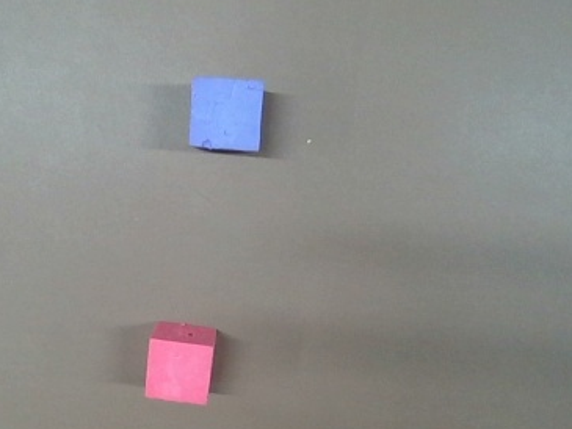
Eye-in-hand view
Question: Looking at the blue-purple cube near (224, 122), how wide is it, in inches? Roughly is fine.
Answer: Maybe 2 in.

Question: Would the red-pink cube near (179, 357) make it through a 1 in-wide passage?
Answer: Nope

Question: What's the range from the camera to the blue-purple cube near (224, 122), in inches? Roughly is fine.
Answer: 21 in from the camera.

